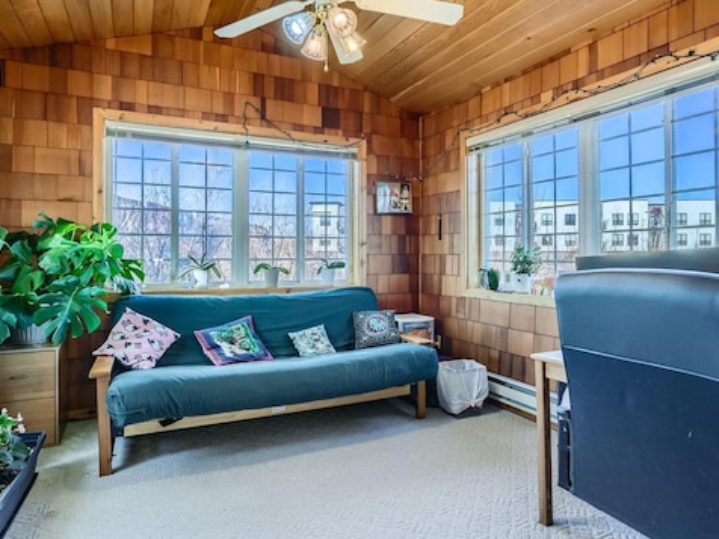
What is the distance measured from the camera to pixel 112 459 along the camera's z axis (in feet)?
8.81

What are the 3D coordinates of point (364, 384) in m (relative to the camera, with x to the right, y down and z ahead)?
(0.03, 0.74, 3.12)

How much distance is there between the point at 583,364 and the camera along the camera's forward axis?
1.40 meters

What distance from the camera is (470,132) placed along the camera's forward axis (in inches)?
155

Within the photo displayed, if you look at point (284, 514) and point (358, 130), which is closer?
point (284, 514)

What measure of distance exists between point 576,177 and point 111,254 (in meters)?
3.09

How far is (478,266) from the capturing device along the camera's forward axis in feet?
13.2

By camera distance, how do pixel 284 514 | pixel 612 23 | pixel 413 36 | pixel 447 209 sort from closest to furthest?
1. pixel 284 514
2. pixel 612 23
3. pixel 413 36
4. pixel 447 209

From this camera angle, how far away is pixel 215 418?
281 cm

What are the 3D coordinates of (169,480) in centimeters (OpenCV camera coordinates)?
(-98, 109, 252)

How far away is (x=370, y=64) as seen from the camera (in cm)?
384

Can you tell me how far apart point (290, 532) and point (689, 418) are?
5.24 feet

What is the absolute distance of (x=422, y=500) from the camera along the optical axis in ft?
7.60

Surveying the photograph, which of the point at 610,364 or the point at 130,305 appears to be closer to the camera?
the point at 610,364

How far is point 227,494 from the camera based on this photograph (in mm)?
2377

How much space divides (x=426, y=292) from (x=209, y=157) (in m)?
2.27

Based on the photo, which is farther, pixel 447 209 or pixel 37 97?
pixel 447 209

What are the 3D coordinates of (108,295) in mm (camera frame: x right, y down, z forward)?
(-1780, 177, 3374)

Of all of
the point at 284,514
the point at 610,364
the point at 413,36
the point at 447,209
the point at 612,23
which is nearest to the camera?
the point at 610,364

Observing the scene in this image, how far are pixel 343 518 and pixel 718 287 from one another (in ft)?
5.81

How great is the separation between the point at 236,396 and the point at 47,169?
2.09 meters

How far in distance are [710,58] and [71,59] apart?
394 cm

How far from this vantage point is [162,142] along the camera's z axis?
11.9ft
